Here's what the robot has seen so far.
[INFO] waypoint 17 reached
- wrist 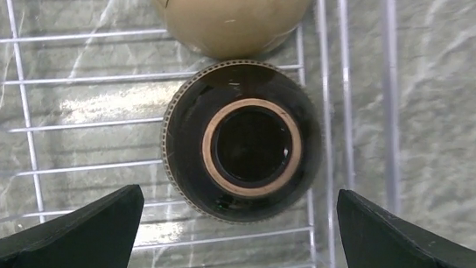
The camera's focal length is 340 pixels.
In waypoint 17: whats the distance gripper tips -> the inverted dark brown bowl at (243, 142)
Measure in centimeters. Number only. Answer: 4.3
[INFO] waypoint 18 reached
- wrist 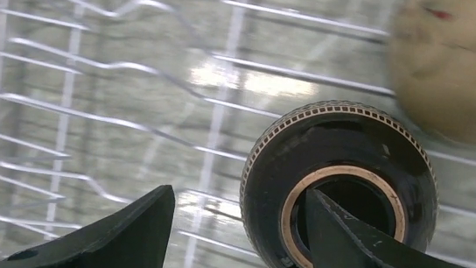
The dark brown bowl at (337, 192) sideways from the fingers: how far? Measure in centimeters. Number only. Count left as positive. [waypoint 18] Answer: -4.2
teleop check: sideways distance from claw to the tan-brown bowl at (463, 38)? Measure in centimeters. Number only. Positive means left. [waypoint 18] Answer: -9.4
